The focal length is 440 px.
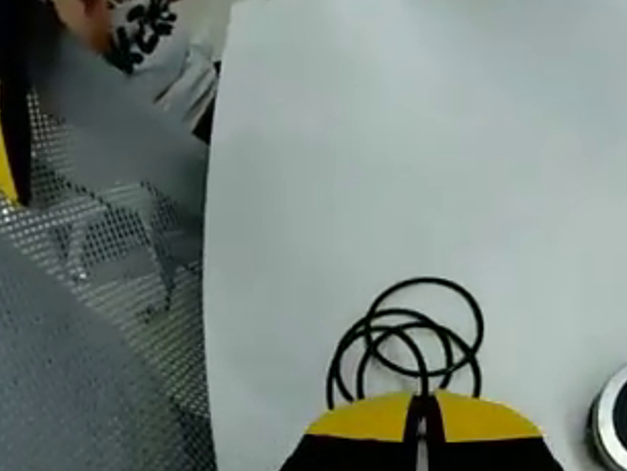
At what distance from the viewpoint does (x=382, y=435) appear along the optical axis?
0.279 feet

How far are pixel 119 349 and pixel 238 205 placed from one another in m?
0.10

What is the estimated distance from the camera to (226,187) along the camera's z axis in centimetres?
24.4

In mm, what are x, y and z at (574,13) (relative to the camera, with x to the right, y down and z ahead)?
(201, -176, 265)

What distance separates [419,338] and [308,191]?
3.88 inches

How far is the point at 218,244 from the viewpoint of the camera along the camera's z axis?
0.715ft

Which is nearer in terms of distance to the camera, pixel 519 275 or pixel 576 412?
pixel 576 412

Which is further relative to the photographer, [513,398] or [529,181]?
[529,181]

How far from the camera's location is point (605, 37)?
0.769ft

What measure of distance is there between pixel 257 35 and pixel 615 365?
0.38 meters

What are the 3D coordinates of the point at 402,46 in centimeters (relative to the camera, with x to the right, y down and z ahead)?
(6.1, -13.8, 29.1)

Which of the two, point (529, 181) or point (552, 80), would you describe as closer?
point (529, 181)

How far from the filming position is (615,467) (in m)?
0.09

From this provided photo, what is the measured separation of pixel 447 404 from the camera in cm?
9.8

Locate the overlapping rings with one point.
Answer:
[408,343]

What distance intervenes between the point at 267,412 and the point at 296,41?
295mm

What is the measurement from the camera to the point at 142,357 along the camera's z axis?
0.19 meters

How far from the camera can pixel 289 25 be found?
0.37 meters
